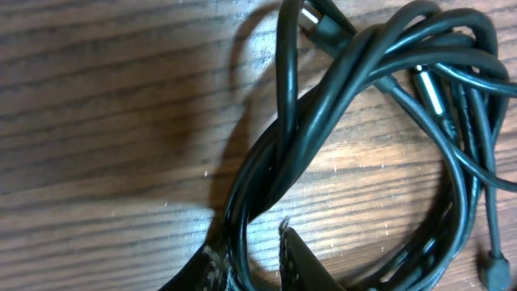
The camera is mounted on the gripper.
side-to-side offset of the small black plug near (494, 267) from fingertips
Options: left: 6 in | right: 6 in
right: 6 in
Is the small black plug near (494, 267) still farther away than 0.6 in along the line the tool tip is pointing?
Options: Yes | No
Yes
